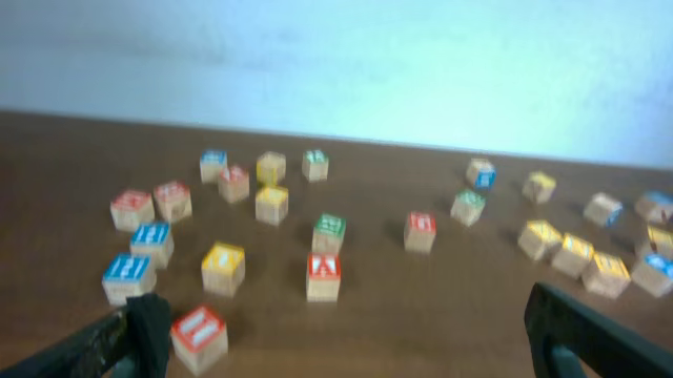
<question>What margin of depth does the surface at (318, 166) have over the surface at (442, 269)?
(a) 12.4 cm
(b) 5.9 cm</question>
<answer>a</answer>
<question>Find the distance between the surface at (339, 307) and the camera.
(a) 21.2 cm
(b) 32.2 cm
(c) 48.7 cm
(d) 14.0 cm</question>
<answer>b</answer>
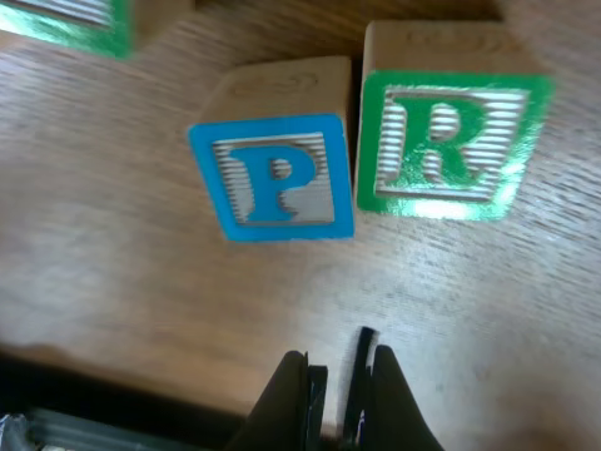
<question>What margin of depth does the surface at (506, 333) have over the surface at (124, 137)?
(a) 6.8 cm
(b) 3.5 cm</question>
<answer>b</answer>
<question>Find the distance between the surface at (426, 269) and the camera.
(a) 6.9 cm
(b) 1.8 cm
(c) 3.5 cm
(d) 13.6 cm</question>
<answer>d</answer>
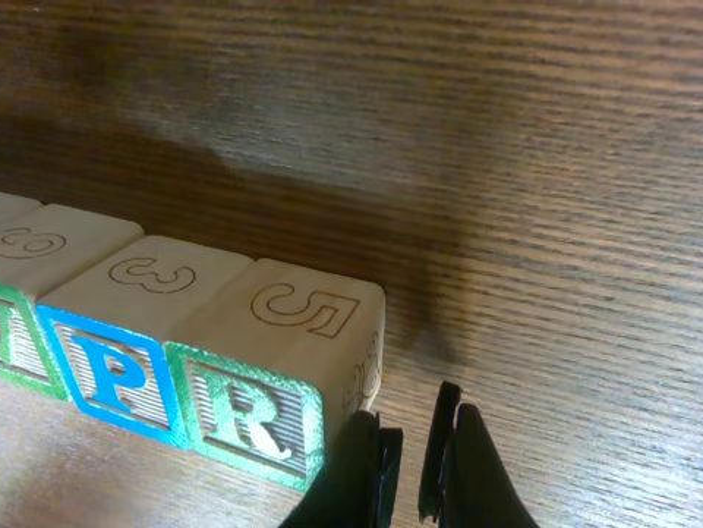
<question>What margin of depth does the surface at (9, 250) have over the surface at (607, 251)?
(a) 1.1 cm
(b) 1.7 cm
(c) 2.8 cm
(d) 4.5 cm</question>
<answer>c</answer>
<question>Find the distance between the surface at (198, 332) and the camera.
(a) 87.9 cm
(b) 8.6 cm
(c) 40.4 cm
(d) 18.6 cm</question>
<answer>b</answer>
